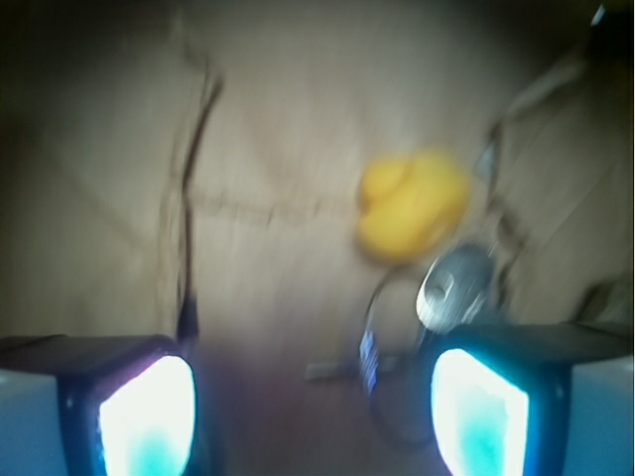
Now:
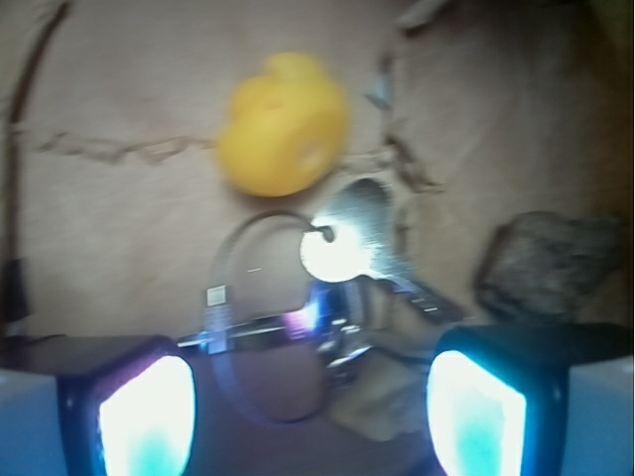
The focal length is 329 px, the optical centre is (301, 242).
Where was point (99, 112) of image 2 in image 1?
[257, 185]
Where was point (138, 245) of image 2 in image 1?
[284, 293]
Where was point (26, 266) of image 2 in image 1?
[199, 305]
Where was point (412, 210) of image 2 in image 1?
[511, 269]
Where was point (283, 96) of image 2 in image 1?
[420, 190]
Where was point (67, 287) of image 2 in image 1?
[230, 323]
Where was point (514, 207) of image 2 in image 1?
[603, 268]
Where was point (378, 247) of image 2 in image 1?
[480, 302]
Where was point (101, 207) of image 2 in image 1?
[258, 262]
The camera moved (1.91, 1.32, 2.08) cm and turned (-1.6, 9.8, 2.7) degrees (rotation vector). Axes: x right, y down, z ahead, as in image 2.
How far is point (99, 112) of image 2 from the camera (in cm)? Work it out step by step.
Same point in image 1: (257, 185)
Lens distortion: too large to triangulate
Depth ~ 8.1 cm
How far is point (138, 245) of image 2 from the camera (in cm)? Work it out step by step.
Same point in image 1: (284, 293)
Lens distortion: small
With the camera's turn undone = (284, 293) rotated by (1.6, -9.8, -2.7) degrees = (229, 287)
Parallax in x = 229 - 138 = 91 px
Pixels from centre = 229 - 301 = -72 px
Depth = (focal length * move right - pixels from centre * move ahead) / parallax = (329 * 1.91 - (-72) * 2.08) / 91 = (628.39 - (-149.76)) / 91 = 778.15 / 91 = 8.6 cm
